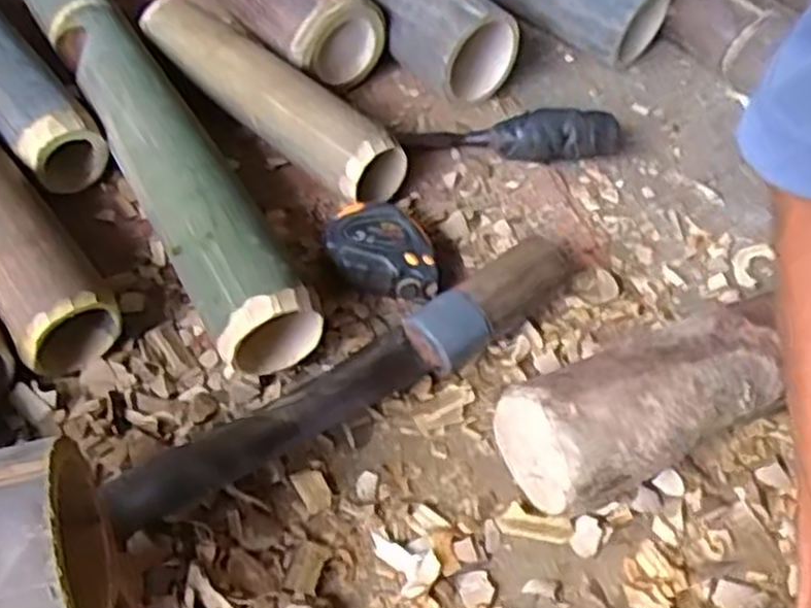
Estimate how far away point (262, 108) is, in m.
0.579
